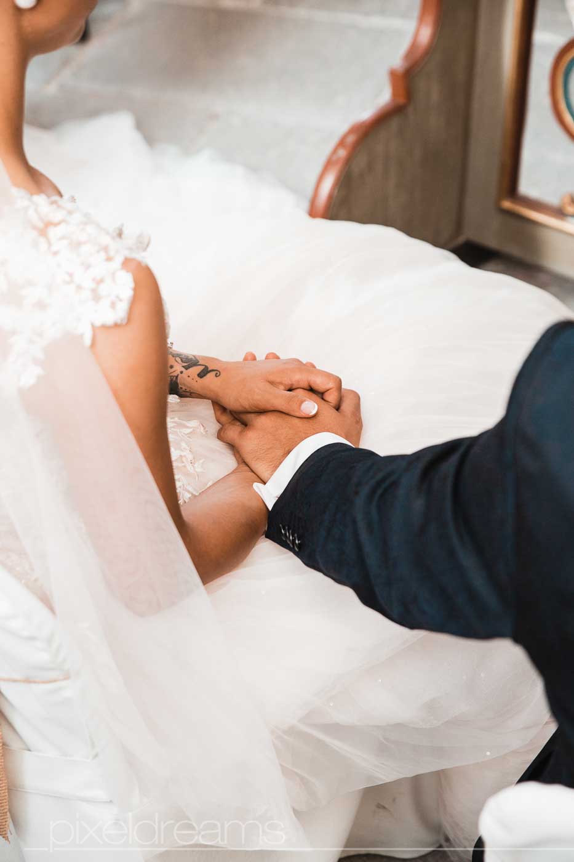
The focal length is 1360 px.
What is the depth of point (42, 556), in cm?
114.9
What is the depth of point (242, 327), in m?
1.617
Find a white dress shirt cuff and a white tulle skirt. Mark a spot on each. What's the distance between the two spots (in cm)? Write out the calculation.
White dress shirt cuff: at (294, 465), depth ≈ 131.9 cm
White tulle skirt: at (411, 404), depth ≈ 141.8 cm
Offset in the image plane ≈ 13.7 cm
Depth offset = 141.8 - 131.9 = 9.9 cm
Straight-line distance = √(offset in the image plane² + depth offset²) = √(13.7² + 9.9²) = 16.9 cm
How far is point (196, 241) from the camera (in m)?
1.814
